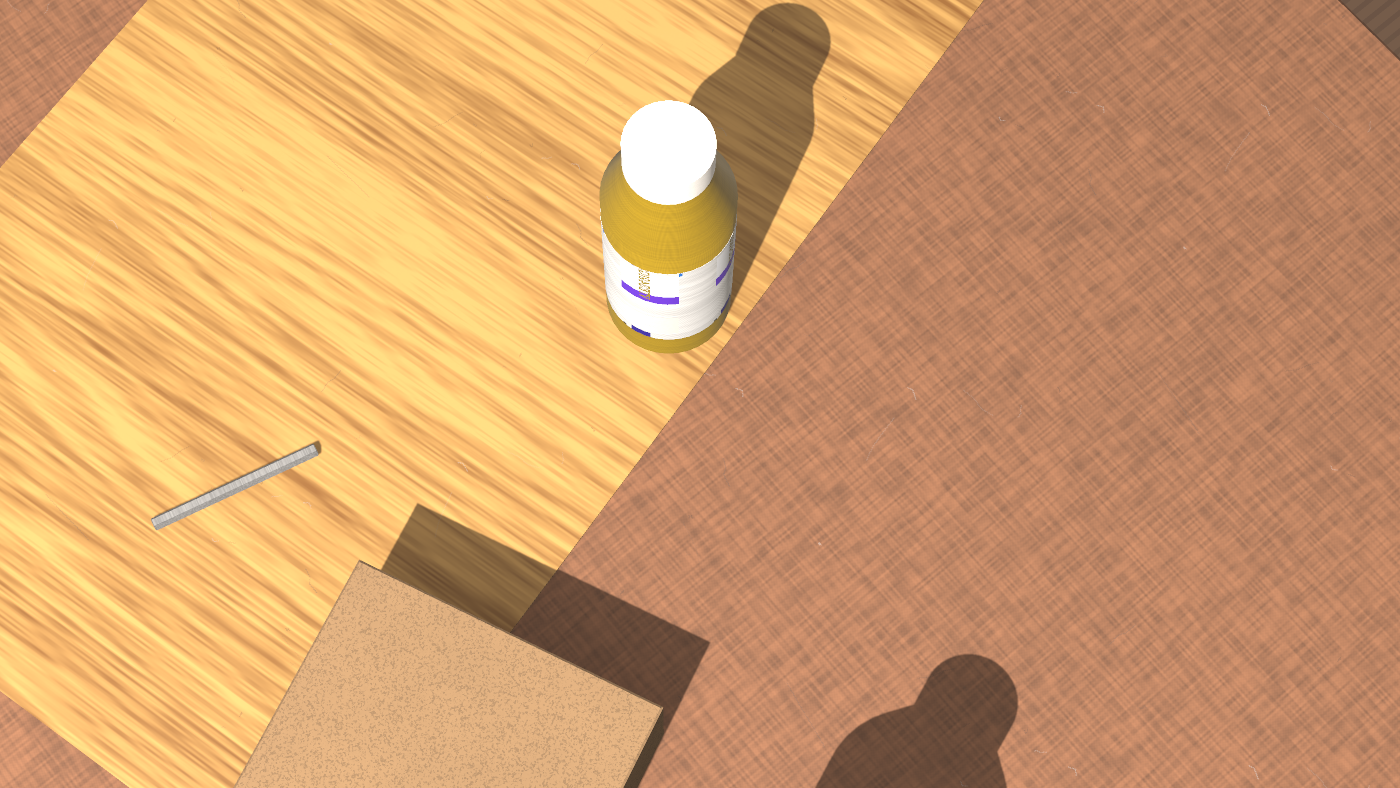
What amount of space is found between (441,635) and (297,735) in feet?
0.183

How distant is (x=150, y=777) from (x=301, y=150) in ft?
0.775

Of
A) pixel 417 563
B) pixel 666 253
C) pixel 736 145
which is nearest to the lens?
pixel 666 253

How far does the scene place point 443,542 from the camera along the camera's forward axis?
2.727 feet

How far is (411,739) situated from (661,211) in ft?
0.614

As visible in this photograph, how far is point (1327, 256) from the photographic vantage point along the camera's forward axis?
2.859 ft

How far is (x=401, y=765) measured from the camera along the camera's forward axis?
0.757m

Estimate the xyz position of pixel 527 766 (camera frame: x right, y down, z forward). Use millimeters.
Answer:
(-55, 119, 757)

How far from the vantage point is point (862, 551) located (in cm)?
83.3

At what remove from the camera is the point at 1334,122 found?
0.889 metres

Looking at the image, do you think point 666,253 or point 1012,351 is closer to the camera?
point 666,253

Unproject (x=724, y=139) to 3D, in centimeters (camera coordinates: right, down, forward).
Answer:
(0.9, -9.5, 88.2)

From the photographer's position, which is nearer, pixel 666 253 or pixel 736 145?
pixel 666 253

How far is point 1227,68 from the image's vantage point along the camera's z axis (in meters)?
0.895

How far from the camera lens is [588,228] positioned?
87.0cm

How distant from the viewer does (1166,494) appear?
0.841 meters

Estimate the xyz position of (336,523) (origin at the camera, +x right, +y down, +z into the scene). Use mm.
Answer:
(-128, 46, 833)

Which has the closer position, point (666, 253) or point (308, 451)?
point (666, 253)

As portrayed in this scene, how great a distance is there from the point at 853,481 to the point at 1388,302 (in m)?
0.209

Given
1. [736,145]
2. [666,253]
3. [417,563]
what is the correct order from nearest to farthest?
1. [666,253]
2. [417,563]
3. [736,145]

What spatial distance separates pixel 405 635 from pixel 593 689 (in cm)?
6.4

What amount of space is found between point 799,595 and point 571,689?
102 millimetres

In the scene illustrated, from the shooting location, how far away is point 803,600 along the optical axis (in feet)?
2.714
